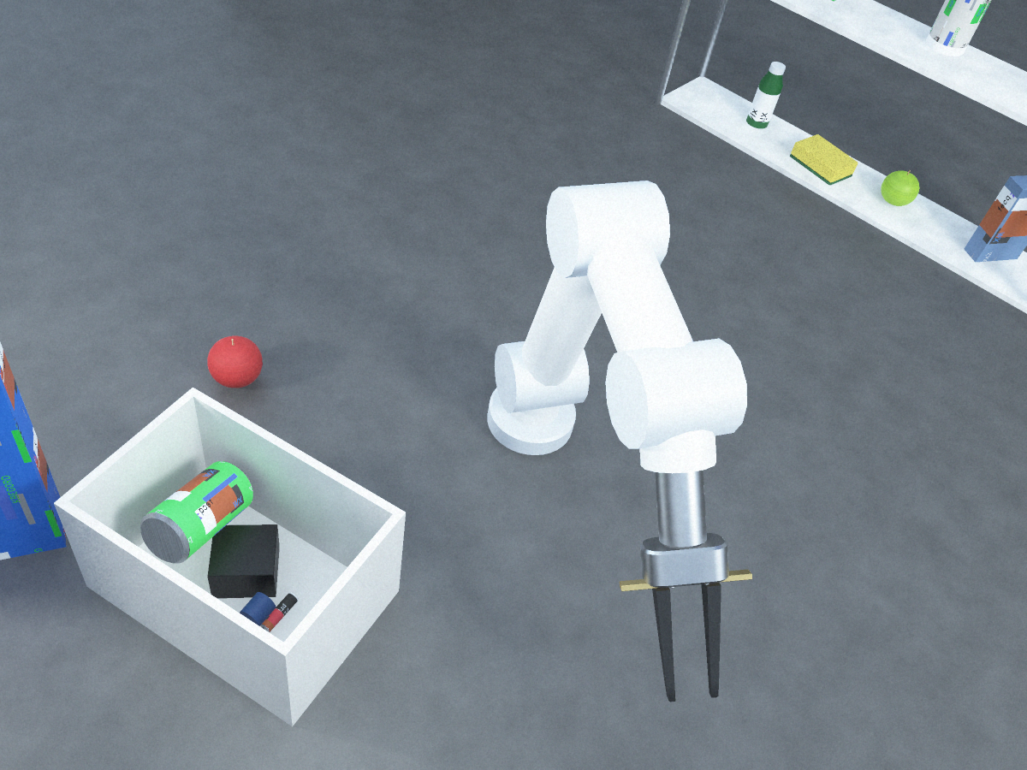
<question>Measure the spot at x=240, y=530 to the box at x=244, y=561, straight line. Reply in plain English.</question>
<answer>The distance of the spot at x=240, y=530 from the box at x=244, y=561 is about 4.3 cm.</answer>
<question>Need depth of the can at x=196, y=512 from the camera. Reply in plain English.</question>
<answer>The depth of the can at x=196, y=512 is 102.4 cm.</answer>
<question>How far into the scene is the spot at x=279, y=571, counting from the camera? Reply in plain English.</question>
<answer>Relative to the camera, the spot at x=279, y=571 sits at a depth of 112.3 cm.</answer>
<question>Depth of the box at x=244, y=561 from the viewer? Reply in plain English.</question>
<answer>Along the camera's viewing axis, the box at x=244, y=561 is 106.9 cm out.</answer>
